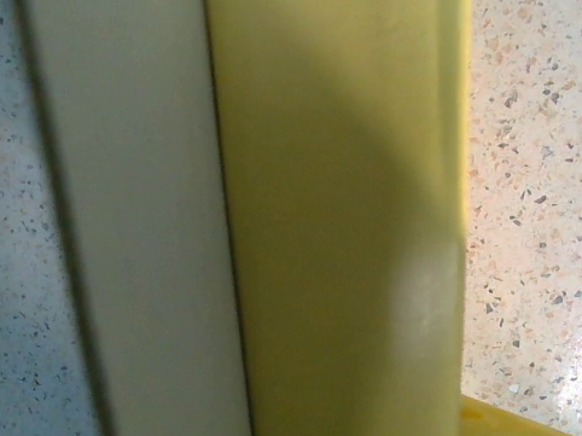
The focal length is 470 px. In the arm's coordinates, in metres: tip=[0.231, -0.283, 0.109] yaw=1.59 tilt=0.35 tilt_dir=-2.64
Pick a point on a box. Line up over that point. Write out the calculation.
Box: pixel (338, 254)
Going straight down, the gripper lands at: (398, 287)
Gap right in the image ≈ 0.004 m
Gap up in the image ≈ 0.038 m
Image right, in the arm's axes = (cos(yaw), sin(yaw)) = (cos(1.59), sin(1.59)) = (-0.019, 1.000)
Image up, in the arm's axes = (-sin(yaw), cos(yaw)) = (-1.000, -0.019)
Move = gap right × image right + gap up × image up = 0.004 × (-0.019, 1.000) + 0.038 × (-1.000, -0.019) = (-0.038, 0.003) m
New position = tip + move = (0.231, -0.283) + (-0.038, 0.003) = (0.193, -0.280) m
Length of the move = √((-0.038)² + 0.003²) = 0.038 m
Lined up to begin with (within 0.02 m)? 0.038 ≥ 0.02, so no
